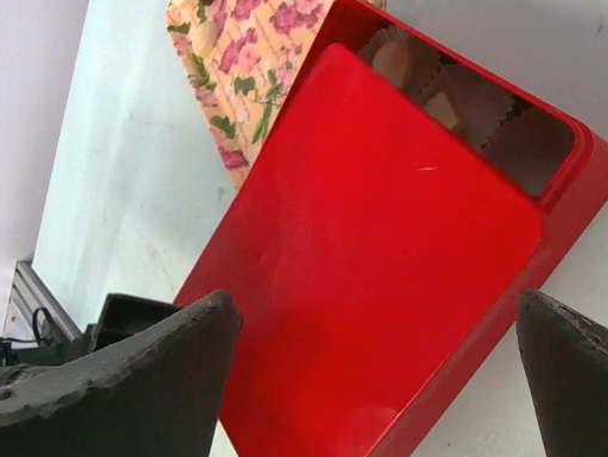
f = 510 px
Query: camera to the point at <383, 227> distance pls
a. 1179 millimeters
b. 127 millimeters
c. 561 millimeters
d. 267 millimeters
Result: d. 267 millimeters
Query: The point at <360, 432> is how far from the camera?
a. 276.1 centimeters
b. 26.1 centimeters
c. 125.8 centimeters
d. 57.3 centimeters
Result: b. 26.1 centimeters
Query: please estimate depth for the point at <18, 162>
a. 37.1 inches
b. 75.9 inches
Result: a. 37.1 inches
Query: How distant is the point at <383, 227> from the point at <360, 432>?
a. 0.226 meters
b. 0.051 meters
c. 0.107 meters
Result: c. 0.107 meters
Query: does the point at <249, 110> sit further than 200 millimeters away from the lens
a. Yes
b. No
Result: a. Yes
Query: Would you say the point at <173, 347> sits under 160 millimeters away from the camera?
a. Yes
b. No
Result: a. Yes
